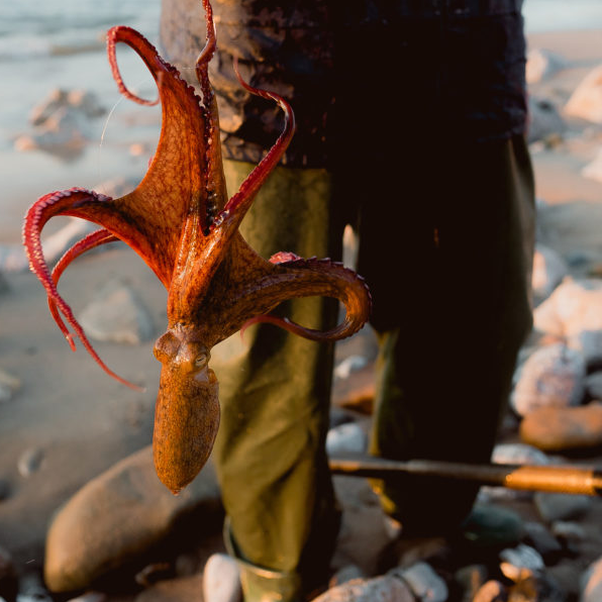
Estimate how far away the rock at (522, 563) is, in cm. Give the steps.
Edge pixels: (500, 568), (541, 556)
Physical span ≈ 12.7 cm
Apparent span = √((541 − 500)² + (568 − 556)²) = 43 px
Focal length ≈ 740 px
Distance from the camera = focal length × physical span ÷ apparent span = 740 × 12.7 ÷ 43 = 218.6 cm
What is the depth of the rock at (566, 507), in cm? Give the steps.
Edge pixels: (533, 501), (590, 505)
Physical span ≈ 18.8 cm
Apparent span = √((590 − 533)² + (505 − 501)²) = 57 px
Distance from the camera = focal length × physical span ÷ apparent span = 740 × 18.8 ÷ 57 = 244.1 cm
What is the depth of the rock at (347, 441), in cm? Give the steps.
Edge pixels: (326, 439), (367, 439)
Physical span ≈ 15.6 cm
Apparent span = 367 − 326 = 41 px
Distance from the camera = focal length × physical span ÷ apparent span = 740 × 15.6 ÷ 41 = 281.6 cm
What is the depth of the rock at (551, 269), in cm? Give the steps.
Edge pixels: (543, 245), (539, 301)
Physical span ≈ 29.0 cm
Apparent span = √((543 − 539)² + (301 − 245)²) = 56 px
Distance from the camera = focal length × physical span ÷ apparent span = 740 × 29.0 ÷ 56 = 383.2 cm
